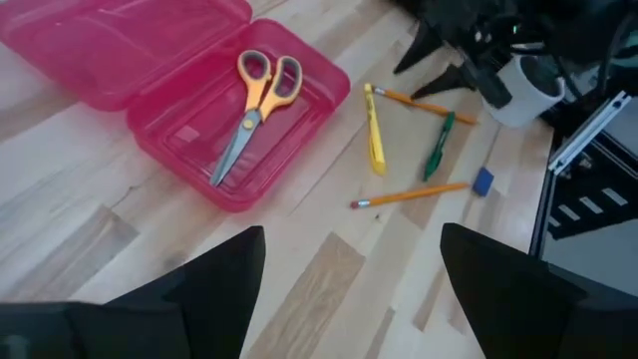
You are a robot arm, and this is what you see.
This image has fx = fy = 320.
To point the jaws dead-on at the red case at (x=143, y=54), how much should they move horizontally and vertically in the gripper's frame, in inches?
left: 7.8 in and up: 2.7 in

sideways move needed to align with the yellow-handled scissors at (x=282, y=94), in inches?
left: 2.3 in

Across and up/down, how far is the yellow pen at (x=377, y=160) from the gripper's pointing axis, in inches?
right: 2.2 in and down: 2.0 in

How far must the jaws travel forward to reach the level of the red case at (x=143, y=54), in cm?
26.3 cm

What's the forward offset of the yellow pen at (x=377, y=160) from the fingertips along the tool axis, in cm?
27.6 cm

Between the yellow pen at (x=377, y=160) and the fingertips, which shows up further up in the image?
the yellow pen at (x=377, y=160)

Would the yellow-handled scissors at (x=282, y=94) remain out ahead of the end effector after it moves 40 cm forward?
no

